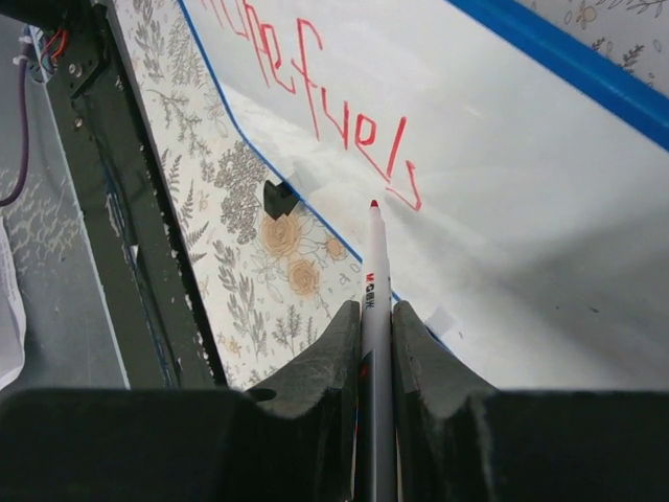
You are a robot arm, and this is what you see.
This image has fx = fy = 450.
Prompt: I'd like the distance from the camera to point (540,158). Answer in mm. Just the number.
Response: 100

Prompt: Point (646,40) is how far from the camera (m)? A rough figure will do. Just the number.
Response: 0.22

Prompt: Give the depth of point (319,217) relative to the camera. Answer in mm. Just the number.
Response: 312

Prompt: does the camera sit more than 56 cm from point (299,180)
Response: no

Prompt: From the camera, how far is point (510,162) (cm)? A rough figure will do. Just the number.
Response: 11

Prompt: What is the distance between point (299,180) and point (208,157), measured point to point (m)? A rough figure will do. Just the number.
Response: 0.15

